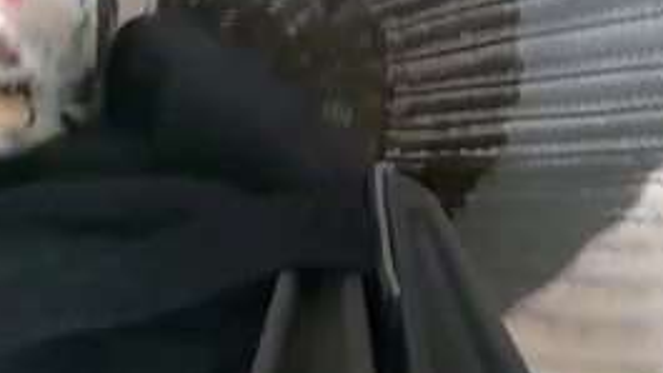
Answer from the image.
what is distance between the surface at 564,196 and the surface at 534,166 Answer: Close to 2.2 inches.
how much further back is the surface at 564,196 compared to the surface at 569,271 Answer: The surface at 564,196 is farther by 3.5 inches.
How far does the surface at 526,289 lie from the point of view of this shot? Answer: Looks like 18.5 inches.
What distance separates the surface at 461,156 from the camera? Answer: Close to 26.4 inches.
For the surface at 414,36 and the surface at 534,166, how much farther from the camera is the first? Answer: It's 4.2 inches farther away.
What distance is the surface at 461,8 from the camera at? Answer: About 26.4 inches.
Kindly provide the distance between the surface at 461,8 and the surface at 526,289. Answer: ~11.3 inches
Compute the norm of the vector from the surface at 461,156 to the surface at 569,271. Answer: The distance is about 8.7 inches.
